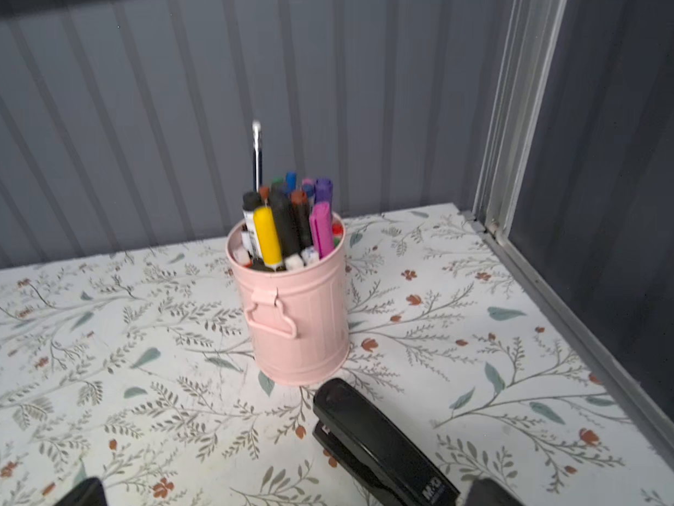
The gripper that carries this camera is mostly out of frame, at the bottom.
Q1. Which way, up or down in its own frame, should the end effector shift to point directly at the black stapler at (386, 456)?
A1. down

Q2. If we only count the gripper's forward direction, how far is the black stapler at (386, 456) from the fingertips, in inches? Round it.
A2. 4 inches

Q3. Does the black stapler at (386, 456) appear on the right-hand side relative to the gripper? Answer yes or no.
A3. yes

